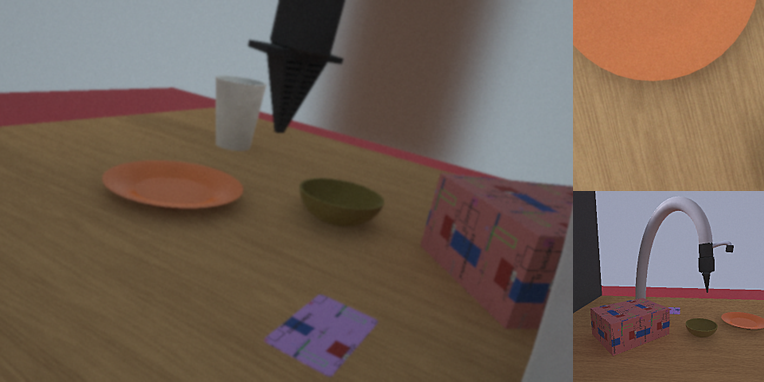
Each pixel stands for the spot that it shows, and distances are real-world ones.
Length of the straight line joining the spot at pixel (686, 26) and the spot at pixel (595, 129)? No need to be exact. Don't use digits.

eleven centimetres

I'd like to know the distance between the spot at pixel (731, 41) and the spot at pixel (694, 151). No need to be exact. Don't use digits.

nine centimetres

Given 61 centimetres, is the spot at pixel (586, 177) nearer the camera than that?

yes

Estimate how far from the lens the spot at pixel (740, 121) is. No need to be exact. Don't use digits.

twenty-six centimetres

